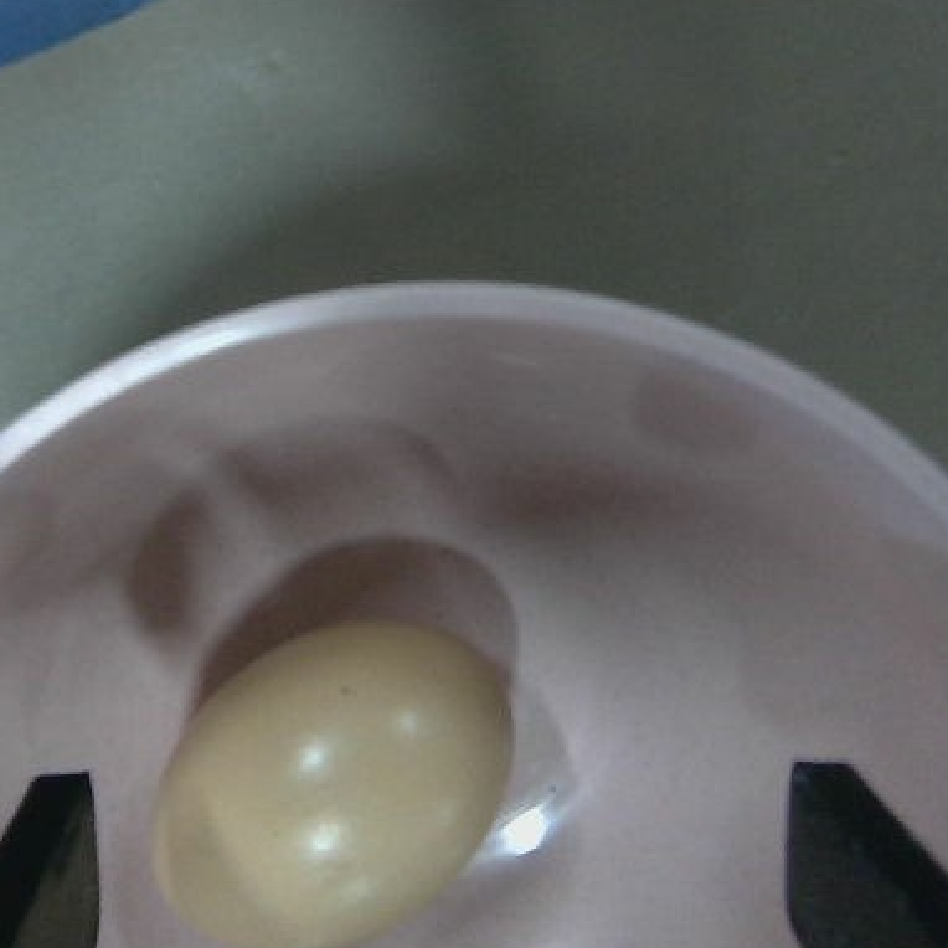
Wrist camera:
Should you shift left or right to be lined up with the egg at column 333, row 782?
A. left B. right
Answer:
A.
